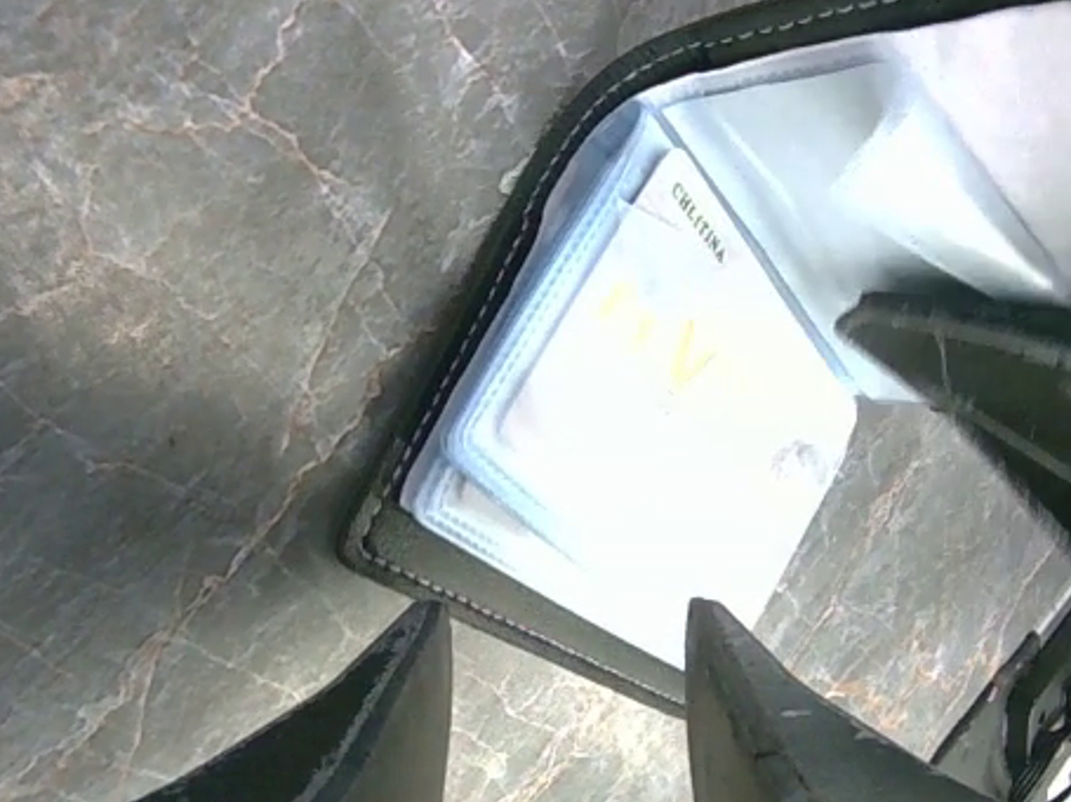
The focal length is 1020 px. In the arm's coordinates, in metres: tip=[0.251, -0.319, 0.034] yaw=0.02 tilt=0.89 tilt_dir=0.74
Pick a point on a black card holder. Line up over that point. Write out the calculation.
Black card holder: at (850, 12)
Spot straight below the gripper: (492, 583)
Gap right in the picture ~ 0.034 m
Gap up in the picture ~ 0.081 m
Picture right, in the arm's axes = (cos(yaw), sin(yaw)) = (cos(0.02), sin(0.02)) = (1.000, 0.020)
Picture up, in the arm's axes = (-sin(yaw), cos(yaw)) = (-0.020, 1.000)
Move = gap right * picture right + gap up * picture up = 0.034 * (1.000, 0.020) + 0.081 * (-0.020, 1.000) = (0.032, 0.082) m
Target = tip + move = (0.251, -0.319) + (0.032, 0.082) = (0.283, -0.237) m
Length of the move = sqrt(0.032**2 + 0.082**2) = 0.088 m
Lined up to begin with (within 0.02 m)? 0.088 >= 0.02, so no
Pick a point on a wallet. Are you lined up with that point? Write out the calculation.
Wallet: at (905, 130)
Spot straight below the gripper: (492, 583)
Gap right in the picture ~ 0.046 m
Gap up in the picture ~ 0.067 m
Picture right, in the arm's axes = (cos(yaw), sin(yaw)) = (cos(0.02), sin(0.02)) = (1.000, 0.020)
Picture up, in the arm's axes = (-sin(yaw), cos(yaw)) = (-0.020, 1.000)
Move = gap right * picture right + gap up * picture up = 0.046 * (1.000, 0.020) + 0.067 * (-0.020, 1.000) = (0.045, 0.068) m
Target = tip + move = (0.251, -0.319) + (0.045, 0.068) = (0.296, -0.251) m
Length of the move = sqrt(0.045**2 + 0.068**2) = 0.082 m
Lined up (within 0.02 m)? 0.082 >= 0.02, so no
